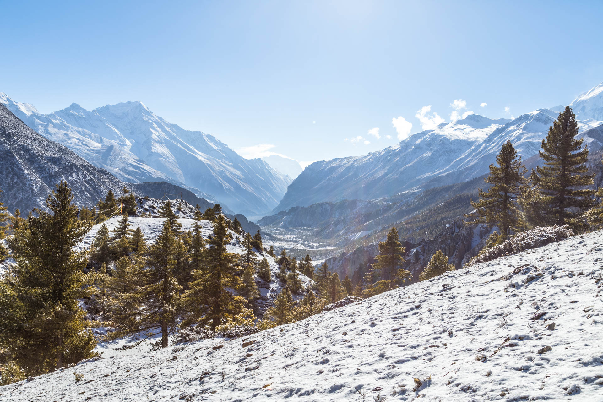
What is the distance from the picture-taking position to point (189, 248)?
38.0m

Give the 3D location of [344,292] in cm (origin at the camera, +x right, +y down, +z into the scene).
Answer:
(946, 2028, 5959)

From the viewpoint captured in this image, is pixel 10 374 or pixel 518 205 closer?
pixel 10 374

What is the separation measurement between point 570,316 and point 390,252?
36.0 meters

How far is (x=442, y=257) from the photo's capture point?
3962 cm

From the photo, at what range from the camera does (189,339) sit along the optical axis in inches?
596

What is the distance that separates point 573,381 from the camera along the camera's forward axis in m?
4.10

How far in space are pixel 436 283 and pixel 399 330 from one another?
5931 mm

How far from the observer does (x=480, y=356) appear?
5.58 metres

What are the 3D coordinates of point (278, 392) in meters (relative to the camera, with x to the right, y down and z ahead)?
(-0.57, 4.62, 6.48)

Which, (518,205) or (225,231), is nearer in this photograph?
(225,231)

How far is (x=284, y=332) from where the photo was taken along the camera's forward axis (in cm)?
1244

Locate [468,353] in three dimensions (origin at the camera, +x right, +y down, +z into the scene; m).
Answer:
(3.69, 3.38, 5.94)

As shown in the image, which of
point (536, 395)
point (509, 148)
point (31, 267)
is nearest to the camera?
point (536, 395)

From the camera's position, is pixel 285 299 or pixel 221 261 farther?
pixel 285 299

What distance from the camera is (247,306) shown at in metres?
45.5

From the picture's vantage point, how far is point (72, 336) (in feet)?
54.2

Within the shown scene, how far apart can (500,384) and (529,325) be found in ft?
8.22

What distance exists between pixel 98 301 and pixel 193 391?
27.0m

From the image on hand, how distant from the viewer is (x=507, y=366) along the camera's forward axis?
16.4ft

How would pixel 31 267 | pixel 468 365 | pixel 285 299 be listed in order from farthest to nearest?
pixel 285 299 > pixel 31 267 > pixel 468 365

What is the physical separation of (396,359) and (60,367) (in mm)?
20541

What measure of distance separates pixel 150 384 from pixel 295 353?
4996 millimetres
